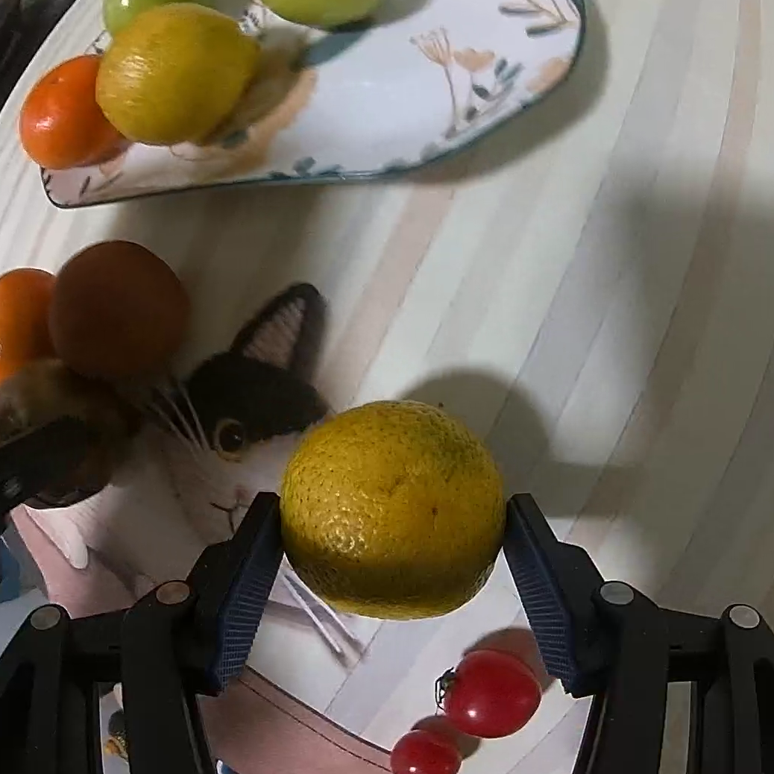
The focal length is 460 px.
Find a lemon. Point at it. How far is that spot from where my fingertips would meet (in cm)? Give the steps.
Where the fingertips would meet: pixel (396, 512), depth ~ 12.9 cm
Lemon: pixel (389, 491), depth ~ 9.6 cm
Ahead = object depth - fingertip depth = 9.6 - 12.9 = -3.3 cm
Right of the fingertips ~ -0.2 cm
Down from the fingertips ~ -1.4 cm
Distance = sqrt(ahead**2 + right**2 + down**2) = sqrt((-3.3)**2 + (-0.2)**2 + (-1.4)**2) = 3.6 cm
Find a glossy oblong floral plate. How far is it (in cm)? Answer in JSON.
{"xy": [480, 20], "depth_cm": 13.8}
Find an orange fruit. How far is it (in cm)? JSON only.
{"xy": [62, 124], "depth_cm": 14.5}
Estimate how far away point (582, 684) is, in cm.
6.1
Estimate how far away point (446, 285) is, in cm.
14.8
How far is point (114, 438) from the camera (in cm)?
15.7
